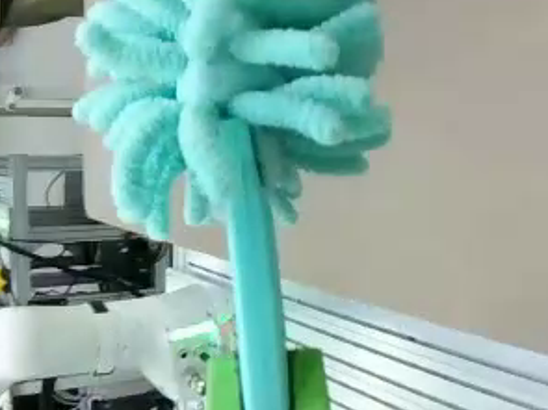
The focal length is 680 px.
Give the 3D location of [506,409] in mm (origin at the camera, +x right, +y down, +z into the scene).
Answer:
(222, 193, 598)

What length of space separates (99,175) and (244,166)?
1.04 metres

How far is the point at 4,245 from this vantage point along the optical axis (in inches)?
95.13

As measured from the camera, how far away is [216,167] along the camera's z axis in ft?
0.43

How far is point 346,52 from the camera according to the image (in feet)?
0.44

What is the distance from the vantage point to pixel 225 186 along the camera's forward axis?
131mm

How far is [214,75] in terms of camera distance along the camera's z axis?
0.13m

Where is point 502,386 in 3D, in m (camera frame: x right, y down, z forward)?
(0.218, 0.172, 0.603)

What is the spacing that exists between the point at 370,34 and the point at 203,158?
4.3 centimetres

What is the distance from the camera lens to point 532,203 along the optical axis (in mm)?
462

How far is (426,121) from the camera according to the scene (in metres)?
0.56

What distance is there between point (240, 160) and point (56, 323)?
0.83 m

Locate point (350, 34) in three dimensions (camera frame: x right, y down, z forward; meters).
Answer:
(0.016, -0.035, 0.134)

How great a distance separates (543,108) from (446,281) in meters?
0.17

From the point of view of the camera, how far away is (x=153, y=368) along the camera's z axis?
977 mm

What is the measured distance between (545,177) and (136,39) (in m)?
0.38

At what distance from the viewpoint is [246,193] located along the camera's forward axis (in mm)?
133
